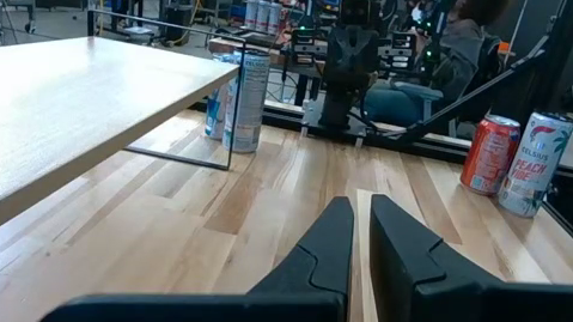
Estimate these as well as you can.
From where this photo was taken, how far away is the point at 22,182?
17.8 centimetres
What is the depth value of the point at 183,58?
48.2 centimetres
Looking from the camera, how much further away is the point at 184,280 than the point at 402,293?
27.9 centimetres
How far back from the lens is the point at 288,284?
6.1 centimetres
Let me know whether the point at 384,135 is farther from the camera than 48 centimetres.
yes
